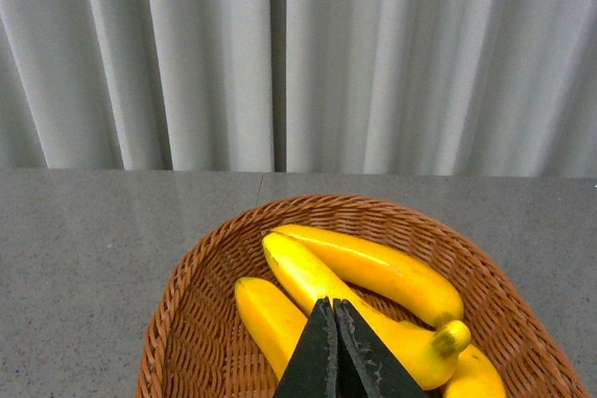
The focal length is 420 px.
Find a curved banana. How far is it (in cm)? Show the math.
Pixel: (363, 262)
Edge pixels: (295, 224), (462, 312)
Size in the image = sqrt((462 - 295)^2 + (312 - 224)^2) = 189 px
Actual size: about 16.2 cm
Depth = focal length * actual size / size in the image = 420 * 16.2 / 189 = 36.0 cm
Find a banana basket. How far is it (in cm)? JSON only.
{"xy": [206, 387], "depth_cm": 28.7}
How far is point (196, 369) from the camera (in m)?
0.285
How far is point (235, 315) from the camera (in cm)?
36.1
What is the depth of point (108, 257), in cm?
44.5
